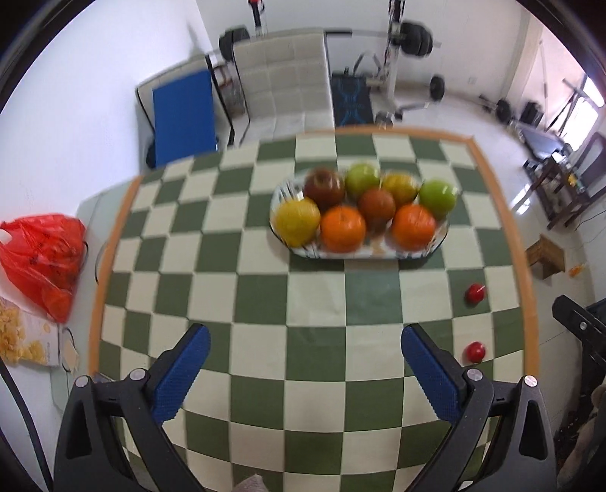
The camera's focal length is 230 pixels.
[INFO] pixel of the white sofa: (280, 83)
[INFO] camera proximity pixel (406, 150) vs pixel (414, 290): Pixel (414, 290).
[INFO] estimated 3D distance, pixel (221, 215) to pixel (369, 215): 25 centimeters.
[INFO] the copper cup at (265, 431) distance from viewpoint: Not in frame.
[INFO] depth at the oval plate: 31 centimeters.
